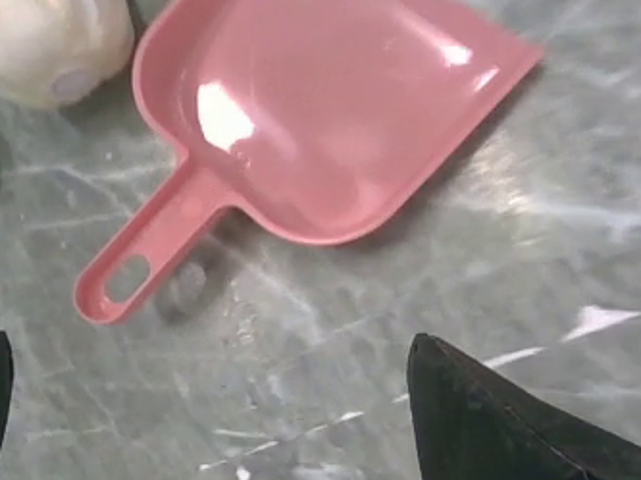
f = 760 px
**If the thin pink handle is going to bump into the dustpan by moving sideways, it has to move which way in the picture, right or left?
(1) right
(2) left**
(1)

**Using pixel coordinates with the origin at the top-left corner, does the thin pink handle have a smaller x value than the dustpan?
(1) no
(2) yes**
(2)

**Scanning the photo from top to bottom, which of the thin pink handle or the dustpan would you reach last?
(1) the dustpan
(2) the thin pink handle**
(2)

